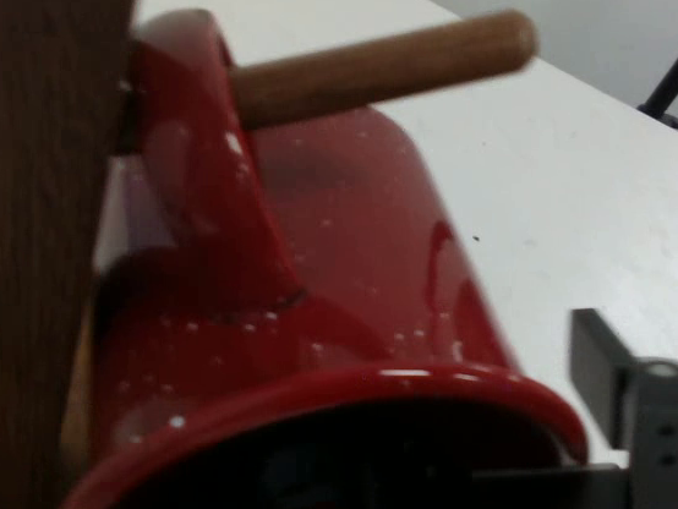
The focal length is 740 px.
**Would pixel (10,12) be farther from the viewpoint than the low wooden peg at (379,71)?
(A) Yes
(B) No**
(B) No

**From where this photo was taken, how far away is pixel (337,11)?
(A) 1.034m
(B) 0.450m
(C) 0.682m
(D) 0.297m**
(B) 0.450m

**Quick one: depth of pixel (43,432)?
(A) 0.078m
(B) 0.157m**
(B) 0.157m

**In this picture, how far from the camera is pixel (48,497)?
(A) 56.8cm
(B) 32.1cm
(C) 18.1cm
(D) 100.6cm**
(C) 18.1cm

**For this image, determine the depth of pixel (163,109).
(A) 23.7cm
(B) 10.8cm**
(B) 10.8cm

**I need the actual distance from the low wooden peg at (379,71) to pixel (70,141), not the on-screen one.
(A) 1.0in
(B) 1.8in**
(B) 1.8in

